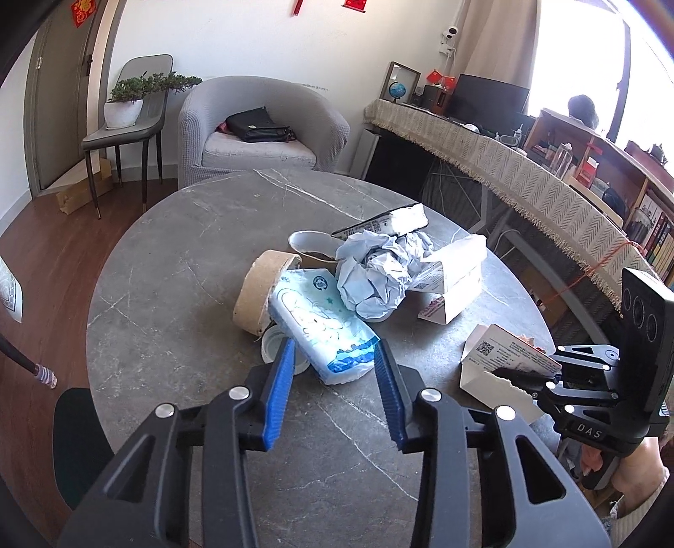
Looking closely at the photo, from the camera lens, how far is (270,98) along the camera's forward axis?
1.12 metres

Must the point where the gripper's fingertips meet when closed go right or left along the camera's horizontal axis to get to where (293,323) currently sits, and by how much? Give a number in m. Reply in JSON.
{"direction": "left", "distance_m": 0.021}

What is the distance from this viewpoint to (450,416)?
0.06 m

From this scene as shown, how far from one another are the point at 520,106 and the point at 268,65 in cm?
139.5

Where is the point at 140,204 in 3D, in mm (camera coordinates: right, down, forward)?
(-1038, -402, 1057)

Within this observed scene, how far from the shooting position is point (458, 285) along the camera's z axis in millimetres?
186

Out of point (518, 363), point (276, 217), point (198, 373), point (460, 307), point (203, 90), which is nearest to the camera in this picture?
point (198, 373)

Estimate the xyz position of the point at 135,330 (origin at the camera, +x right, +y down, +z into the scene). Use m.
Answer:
(-0.124, 0.032, 0.124)

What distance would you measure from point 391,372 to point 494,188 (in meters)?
0.95

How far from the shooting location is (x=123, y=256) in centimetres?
16.1

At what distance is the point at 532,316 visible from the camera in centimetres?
25.6

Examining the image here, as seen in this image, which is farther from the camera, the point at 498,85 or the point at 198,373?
the point at 498,85

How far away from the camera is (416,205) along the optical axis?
19.9cm

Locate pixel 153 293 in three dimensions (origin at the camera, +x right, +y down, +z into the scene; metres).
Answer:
(-0.126, 0.010, 0.148)

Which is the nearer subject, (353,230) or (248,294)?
(248,294)

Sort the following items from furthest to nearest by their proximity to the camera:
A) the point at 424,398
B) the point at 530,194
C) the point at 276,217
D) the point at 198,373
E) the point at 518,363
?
the point at 530,194
the point at 276,217
the point at 518,363
the point at 198,373
the point at 424,398

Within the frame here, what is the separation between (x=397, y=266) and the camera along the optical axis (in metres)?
0.16

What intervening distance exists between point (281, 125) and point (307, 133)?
0.484 ft

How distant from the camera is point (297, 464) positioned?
3.98 inches

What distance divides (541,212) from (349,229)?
763 millimetres

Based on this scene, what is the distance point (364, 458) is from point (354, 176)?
169.8 cm

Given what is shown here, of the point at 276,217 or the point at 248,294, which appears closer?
the point at 248,294

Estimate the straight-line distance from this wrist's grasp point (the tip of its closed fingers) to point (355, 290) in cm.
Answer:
4.2

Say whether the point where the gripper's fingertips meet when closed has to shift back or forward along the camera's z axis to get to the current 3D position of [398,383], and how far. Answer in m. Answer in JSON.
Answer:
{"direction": "back", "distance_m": 0.048}

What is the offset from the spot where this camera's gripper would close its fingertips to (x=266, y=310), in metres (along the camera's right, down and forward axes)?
(-0.037, -0.018, 0.006)

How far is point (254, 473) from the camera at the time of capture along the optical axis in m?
0.09

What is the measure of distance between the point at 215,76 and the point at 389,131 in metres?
1.08
